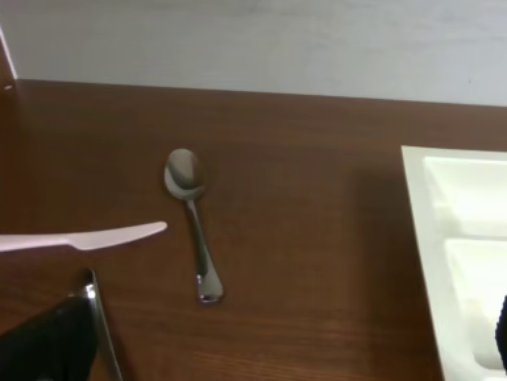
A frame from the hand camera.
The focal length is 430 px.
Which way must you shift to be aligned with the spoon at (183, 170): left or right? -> Going by the photo, left.
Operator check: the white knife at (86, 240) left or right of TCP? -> Easy: left.
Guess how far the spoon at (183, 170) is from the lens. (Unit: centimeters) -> Around 42.2 cm.
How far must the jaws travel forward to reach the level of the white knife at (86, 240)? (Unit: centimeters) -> Looks like 22.8 cm.
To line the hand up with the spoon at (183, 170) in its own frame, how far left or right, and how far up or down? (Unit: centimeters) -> You'd move 11.6 cm to the left and 11.7 cm down.
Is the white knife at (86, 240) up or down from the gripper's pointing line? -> It's down in the gripper's frame.
